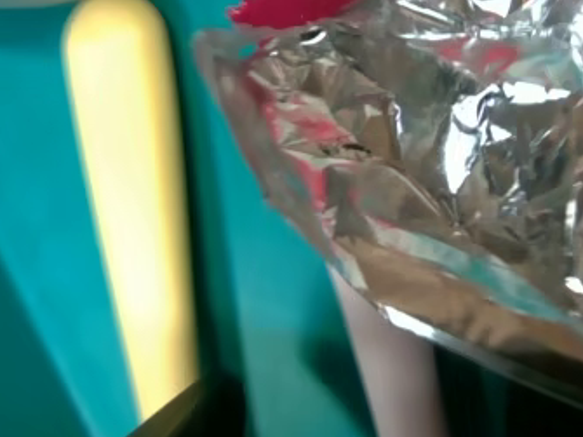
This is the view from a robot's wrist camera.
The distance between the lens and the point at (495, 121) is 0.082 metres.
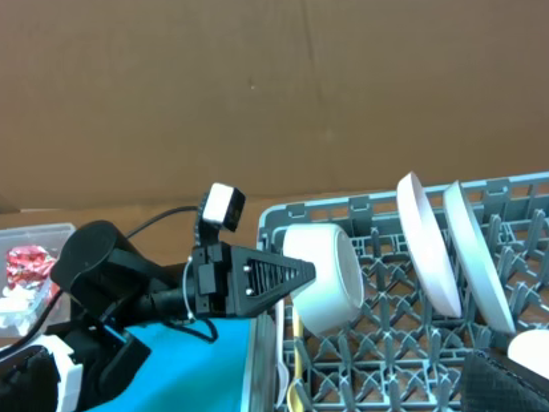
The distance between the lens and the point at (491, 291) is 0.444 metres.
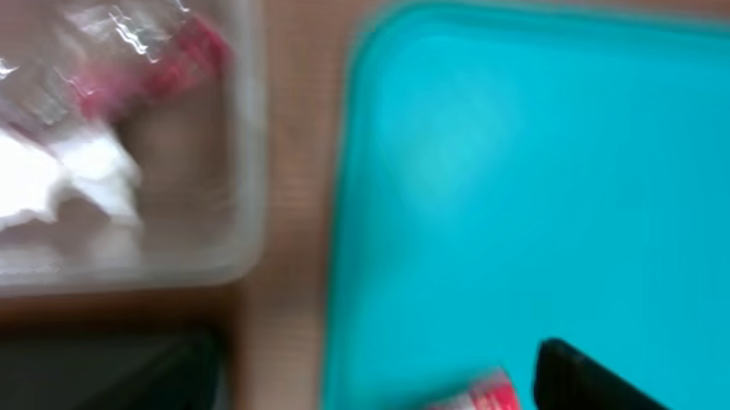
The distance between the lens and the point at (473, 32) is 0.266 metres.
